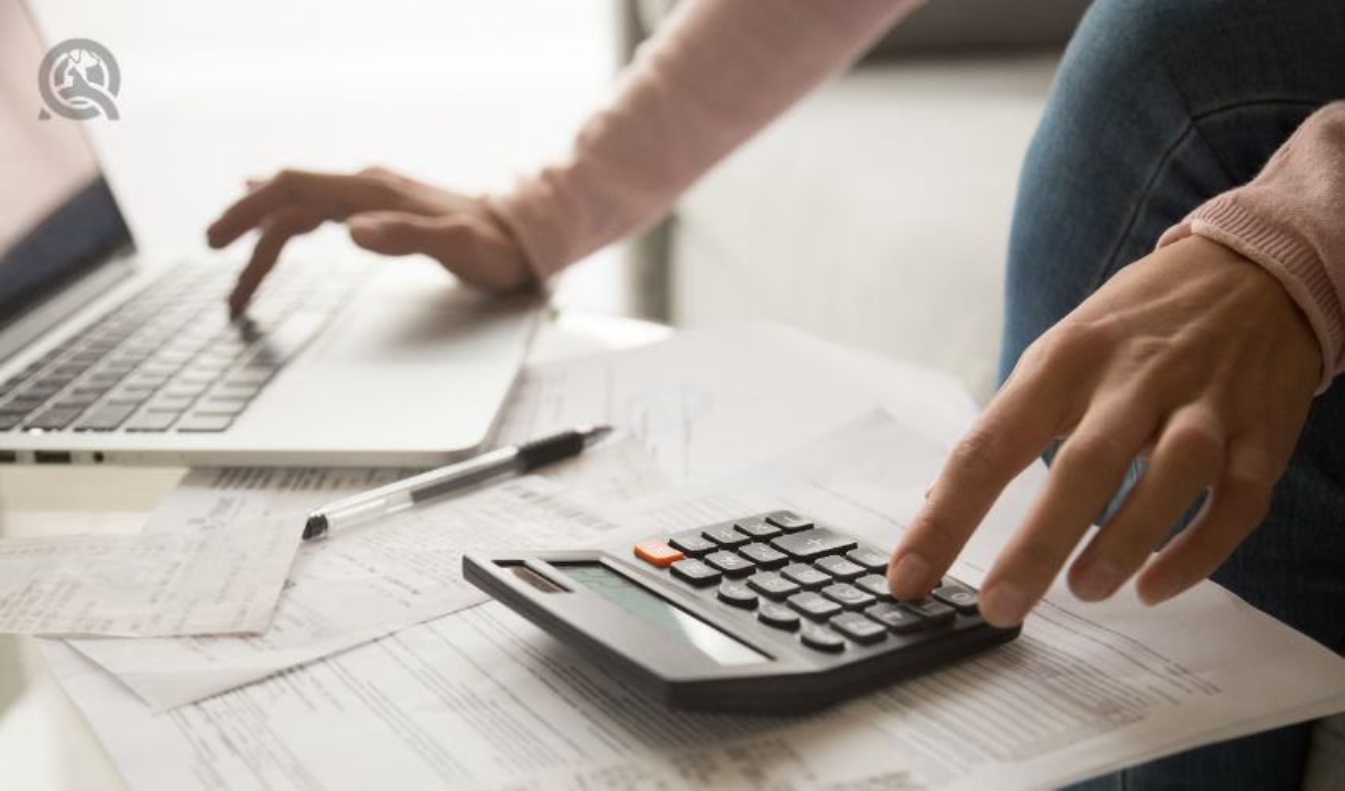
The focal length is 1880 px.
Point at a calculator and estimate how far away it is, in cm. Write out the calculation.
Pixel: (742, 616)
Endpoints: (467, 578), (1013, 635)
Size in pixels = √((1013 − 467)² + (635 − 578)²) = 549 px
Actual size ≈ 17.1 cm
Depth = focal length × actual size ÷ size in pixels = 1880 × 17.1 ÷ 549 = 58.6 cm
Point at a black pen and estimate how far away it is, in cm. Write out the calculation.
Pixel: (450, 480)
Endpoints: (304, 527), (611, 429)
Size in pixels = √((611 − 304)² + (527 − 429)²) = 322 px
Actual size ≈ 12.4 cm
Depth = focal length × actual size ÷ size in pixels = 1880 × 12.4 ÷ 322 = 72.4 cm
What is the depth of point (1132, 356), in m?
0.591
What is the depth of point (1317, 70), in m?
0.695
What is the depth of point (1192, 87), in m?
0.712
